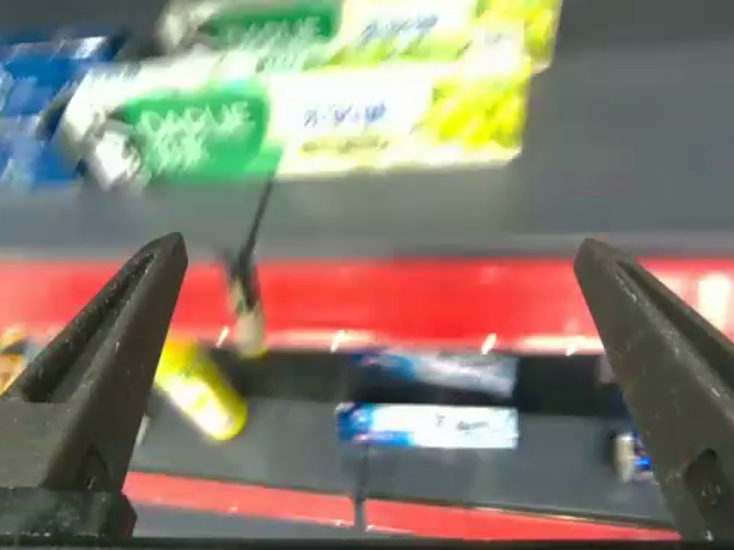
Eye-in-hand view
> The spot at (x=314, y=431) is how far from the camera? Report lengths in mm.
That's 610 millimeters.
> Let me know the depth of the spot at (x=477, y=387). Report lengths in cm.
About 61.3 centimeters.
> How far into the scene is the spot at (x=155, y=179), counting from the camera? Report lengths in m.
About 0.275 meters.
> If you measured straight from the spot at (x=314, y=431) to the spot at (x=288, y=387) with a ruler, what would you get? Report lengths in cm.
Looks like 7.2 centimeters.
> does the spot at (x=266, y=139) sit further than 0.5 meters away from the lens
no
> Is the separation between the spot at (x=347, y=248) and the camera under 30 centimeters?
yes
